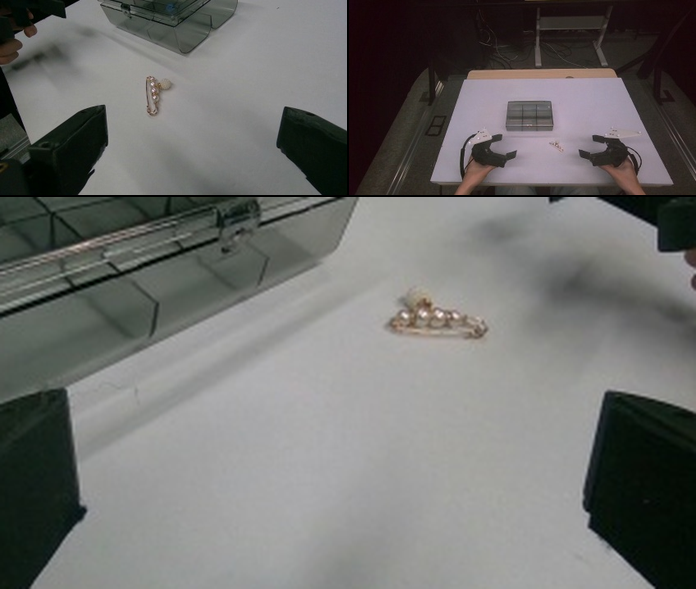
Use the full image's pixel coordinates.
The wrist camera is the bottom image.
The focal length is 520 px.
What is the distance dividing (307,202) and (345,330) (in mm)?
61

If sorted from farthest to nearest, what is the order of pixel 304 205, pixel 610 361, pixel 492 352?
pixel 610 361 > pixel 492 352 > pixel 304 205

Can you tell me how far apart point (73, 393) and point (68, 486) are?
0.336 ft

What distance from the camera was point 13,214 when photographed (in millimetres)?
201

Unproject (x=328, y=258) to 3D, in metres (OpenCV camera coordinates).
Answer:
(-0.011, -0.073, 0.282)

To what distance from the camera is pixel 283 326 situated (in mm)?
229

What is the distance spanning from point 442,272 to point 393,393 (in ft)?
0.39

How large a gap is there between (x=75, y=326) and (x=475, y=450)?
0.16m

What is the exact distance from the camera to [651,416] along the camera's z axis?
0.08 m

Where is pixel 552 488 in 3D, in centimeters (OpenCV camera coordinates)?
(8.1, 3.8, 22.2)

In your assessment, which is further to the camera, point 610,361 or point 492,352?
point 610,361

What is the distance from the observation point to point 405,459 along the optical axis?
20.3 cm

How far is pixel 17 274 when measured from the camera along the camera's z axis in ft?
0.39

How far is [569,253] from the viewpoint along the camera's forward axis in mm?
404

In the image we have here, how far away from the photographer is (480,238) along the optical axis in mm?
368

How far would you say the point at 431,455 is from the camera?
0.686 feet

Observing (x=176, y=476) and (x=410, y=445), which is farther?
(x=410, y=445)
